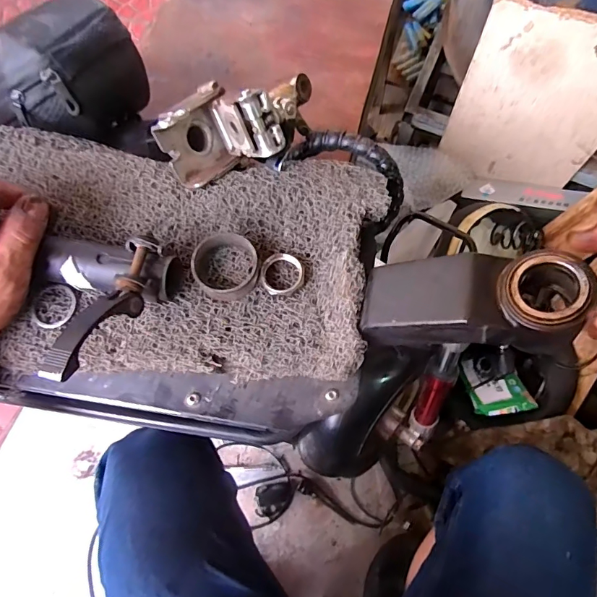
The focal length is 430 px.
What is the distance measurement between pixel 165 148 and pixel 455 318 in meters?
0.271

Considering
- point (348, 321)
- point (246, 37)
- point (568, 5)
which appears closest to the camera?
point (348, 321)

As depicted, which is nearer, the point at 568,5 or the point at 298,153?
the point at 298,153

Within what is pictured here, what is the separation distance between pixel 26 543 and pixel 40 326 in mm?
721

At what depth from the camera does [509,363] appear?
0.702 metres

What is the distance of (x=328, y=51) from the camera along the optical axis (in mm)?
637

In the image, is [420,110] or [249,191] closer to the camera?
[249,191]

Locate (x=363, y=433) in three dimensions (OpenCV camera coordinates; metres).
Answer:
(0.089, 0.183, 0.579)

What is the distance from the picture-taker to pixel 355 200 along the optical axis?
0.367 meters

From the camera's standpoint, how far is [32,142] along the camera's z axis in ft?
1.327

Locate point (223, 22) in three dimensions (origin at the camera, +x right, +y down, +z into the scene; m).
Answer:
(-0.112, -0.414, 0.666)

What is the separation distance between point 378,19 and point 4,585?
1.161m

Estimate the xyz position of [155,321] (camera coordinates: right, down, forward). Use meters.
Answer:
(-0.111, 0.019, 0.340)

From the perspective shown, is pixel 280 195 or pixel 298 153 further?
pixel 298 153

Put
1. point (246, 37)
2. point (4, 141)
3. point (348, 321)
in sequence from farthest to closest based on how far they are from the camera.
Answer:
1. point (246, 37)
2. point (4, 141)
3. point (348, 321)

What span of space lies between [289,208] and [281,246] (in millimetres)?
35

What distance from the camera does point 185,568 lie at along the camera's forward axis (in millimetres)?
429

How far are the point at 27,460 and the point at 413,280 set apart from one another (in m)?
0.873

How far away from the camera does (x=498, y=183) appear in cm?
82.0

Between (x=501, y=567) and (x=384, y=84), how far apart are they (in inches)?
37.55

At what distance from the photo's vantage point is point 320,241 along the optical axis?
0.357 meters

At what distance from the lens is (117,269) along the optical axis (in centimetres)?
32.8

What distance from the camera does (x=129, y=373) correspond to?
346 mm
